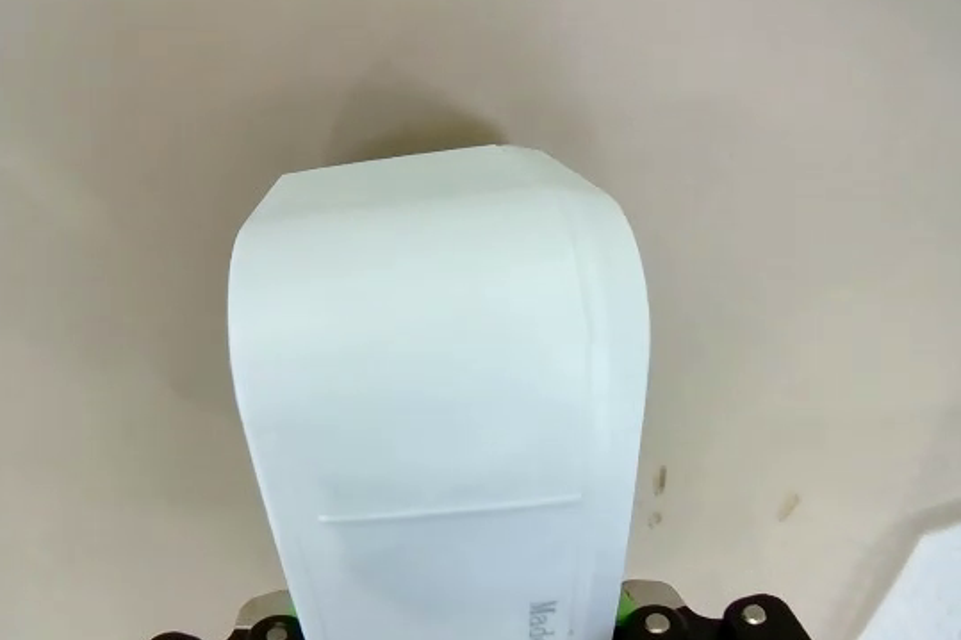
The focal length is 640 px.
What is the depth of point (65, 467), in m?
0.160
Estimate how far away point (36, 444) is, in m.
0.155
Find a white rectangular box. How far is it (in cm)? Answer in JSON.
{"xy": [432, 418], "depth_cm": 7.2}
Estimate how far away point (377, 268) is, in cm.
6.9
